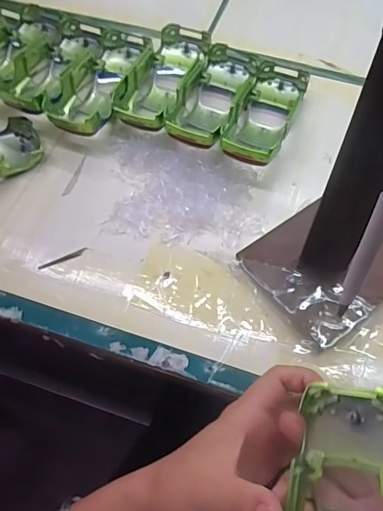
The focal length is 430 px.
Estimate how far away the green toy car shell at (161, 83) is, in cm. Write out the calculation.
Edge pixels: (187, 28), (130, 124)
True size ≈ 10.9 cm
Apparent size = sqrt((187 - 130)^2 + (124 - 28)^2) = 112 px
Depth = focal length * true size / apparent size = 430 * 10.9 / 112 = 41.8 cm
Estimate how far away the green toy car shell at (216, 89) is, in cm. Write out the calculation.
Edge pixels: (237, 52), (183, 141)
True size ≈ 9.9 cm
Apparent size = sqrt((237 - 183)^2 + (141 - 52)^2) = 104 px
Depth = focal length * true size / apparent size = 430 * 9.9 / 104 = 40.9 cm
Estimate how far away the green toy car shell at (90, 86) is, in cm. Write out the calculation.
Edge pixels: (118, 30), (57, 126)
True size ≈ 11.0 cm
Apparent size = sqrt((118 - 57)^2 + (126 - 30)^2) = 114 px
Depth = focal length * true size / apparent size = 430 * 11.0 / 114 = 41.5 cm
